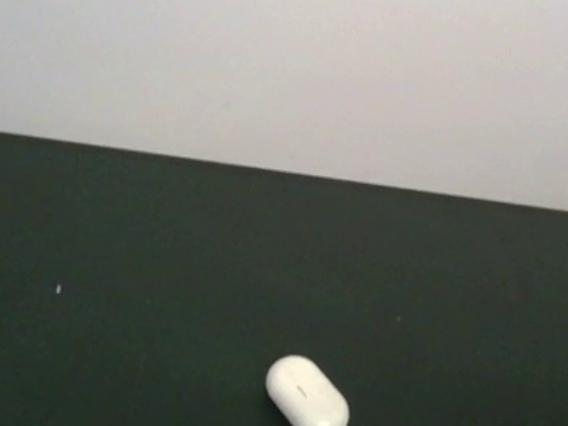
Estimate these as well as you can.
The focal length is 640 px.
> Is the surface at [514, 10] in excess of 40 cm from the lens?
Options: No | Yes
Yes
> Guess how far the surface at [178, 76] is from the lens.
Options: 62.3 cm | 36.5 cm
62.3 cm
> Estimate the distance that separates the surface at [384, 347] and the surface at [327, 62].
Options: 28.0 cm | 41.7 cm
28.0 cm
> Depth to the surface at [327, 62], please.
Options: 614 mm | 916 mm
614 mm
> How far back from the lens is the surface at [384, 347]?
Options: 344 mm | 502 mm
502 mm
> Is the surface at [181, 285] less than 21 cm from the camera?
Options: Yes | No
No
